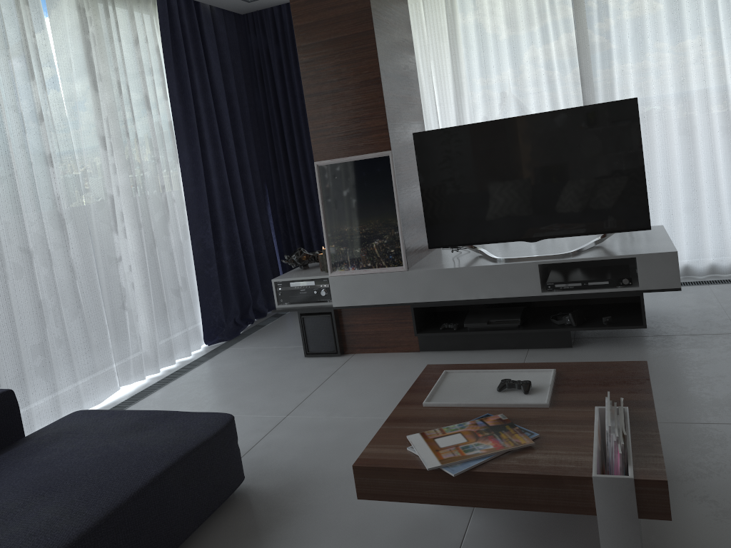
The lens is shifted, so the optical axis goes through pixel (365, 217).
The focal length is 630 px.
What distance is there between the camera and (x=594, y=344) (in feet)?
11.3

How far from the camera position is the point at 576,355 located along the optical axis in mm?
3311

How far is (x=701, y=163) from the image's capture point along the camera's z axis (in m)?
4.42

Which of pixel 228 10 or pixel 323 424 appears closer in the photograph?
pixel 323 424

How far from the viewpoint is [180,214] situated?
14.7 feet

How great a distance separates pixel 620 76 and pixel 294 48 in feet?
8.49

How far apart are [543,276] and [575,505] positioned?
2.09 m

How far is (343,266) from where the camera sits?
380cm

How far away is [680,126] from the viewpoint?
4421 mm

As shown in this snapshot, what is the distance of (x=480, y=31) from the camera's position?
15.7ft

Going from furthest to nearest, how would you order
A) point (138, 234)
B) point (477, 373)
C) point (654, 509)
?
1. point (138, 234)
2. point (477, 373)
3. point (654, 509)

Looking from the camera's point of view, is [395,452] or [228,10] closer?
[395,452]

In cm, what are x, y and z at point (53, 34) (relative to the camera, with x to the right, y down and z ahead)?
(-177, -104, 358)

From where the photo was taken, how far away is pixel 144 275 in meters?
4.03

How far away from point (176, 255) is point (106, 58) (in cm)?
135

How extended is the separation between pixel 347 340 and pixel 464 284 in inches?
33.8

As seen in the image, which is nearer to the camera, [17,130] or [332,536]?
[332,536]

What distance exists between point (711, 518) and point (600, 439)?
1.33 ft

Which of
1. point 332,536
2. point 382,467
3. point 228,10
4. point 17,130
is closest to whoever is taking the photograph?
point 382,467

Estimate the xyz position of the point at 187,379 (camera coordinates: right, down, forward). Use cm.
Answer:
(-110, 100, 389)

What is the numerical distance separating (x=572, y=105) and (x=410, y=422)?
11.0 ft

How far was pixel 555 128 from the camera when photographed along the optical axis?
344cm

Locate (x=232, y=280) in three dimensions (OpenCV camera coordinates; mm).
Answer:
(-1052, 498, 4983)
